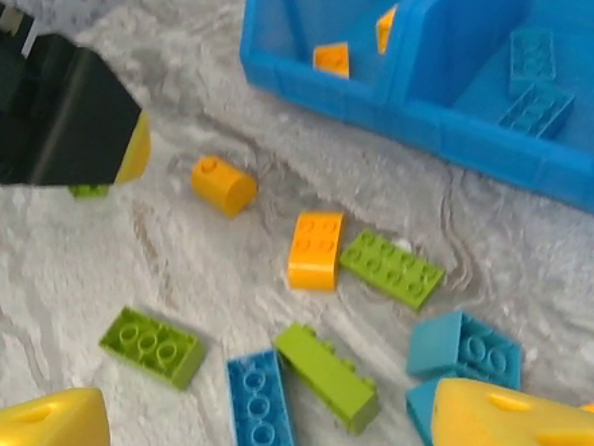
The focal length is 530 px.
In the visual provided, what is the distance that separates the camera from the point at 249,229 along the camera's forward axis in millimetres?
408

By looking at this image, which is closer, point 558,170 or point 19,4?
point 558,170

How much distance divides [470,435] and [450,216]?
1.033 ft

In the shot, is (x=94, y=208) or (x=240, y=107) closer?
(x=94, y=208)

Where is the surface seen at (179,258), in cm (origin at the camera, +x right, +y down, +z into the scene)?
(-9.1, 2.7, 40.2)

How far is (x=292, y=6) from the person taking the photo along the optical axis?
46.5 cm

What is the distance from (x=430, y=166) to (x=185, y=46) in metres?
0.332

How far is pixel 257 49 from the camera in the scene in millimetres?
451

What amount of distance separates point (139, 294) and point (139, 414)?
91mm

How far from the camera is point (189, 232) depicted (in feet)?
1.368

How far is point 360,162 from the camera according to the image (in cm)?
43.1

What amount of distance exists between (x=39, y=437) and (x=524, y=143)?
0.332m

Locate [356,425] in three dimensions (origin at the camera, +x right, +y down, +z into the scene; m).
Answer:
(0.032, 0.109, 0.288)

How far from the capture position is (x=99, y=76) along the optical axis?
202 mm

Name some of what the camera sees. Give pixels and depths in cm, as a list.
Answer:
- marbled table [6, 276]: 42.2 cm

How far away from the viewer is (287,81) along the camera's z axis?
0.443 metres

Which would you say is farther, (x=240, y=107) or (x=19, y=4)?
(x=19, y=4)

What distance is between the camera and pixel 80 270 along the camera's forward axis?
0.413 meters
